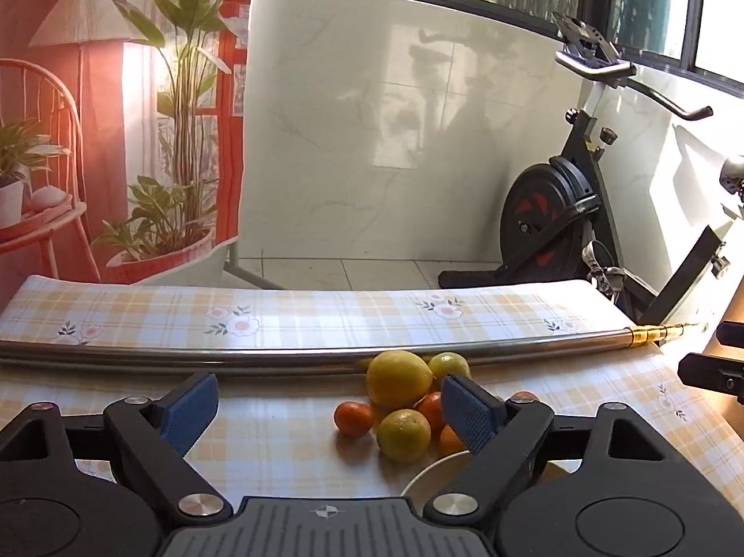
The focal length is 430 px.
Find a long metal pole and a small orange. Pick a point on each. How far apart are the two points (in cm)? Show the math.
Long metal pole: pixel (109, 358), depth ≈ 37.7 cm
Small orange: pixel (353, 418), depth ≈ 35.0 cm
Difference in the image plane ≈ 23.7 cm
Depth difference = 37.7 − 35.0 = 2.7 cm
Total distance = √(difference in the image plane² + depth difference²) = √(23.7² + 2.7²) = 23.9 cm
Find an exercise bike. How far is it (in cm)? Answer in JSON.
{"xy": [558, 233], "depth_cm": 117.7}
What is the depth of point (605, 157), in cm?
123.9
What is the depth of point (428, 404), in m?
0.364
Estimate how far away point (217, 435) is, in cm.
34.6
